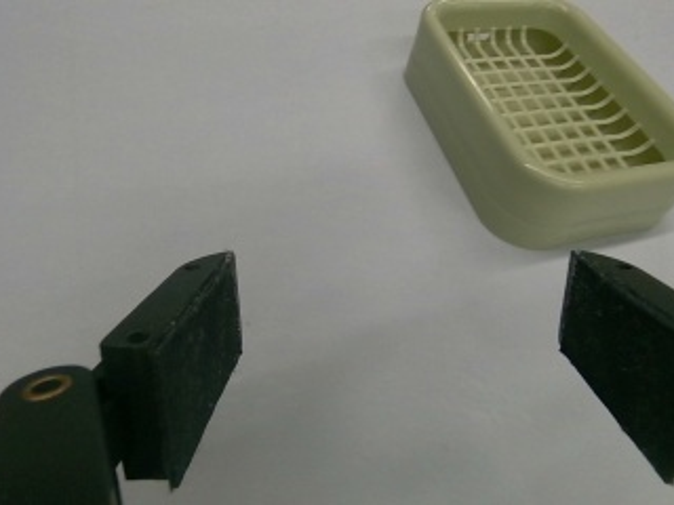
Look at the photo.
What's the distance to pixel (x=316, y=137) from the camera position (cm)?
19.3 cm

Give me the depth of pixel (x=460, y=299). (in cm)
15.4 cm

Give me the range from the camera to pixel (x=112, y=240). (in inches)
6.1 in

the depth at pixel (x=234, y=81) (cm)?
21.0 cm

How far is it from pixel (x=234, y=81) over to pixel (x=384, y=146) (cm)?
7.6 cm

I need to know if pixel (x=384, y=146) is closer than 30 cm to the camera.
yes

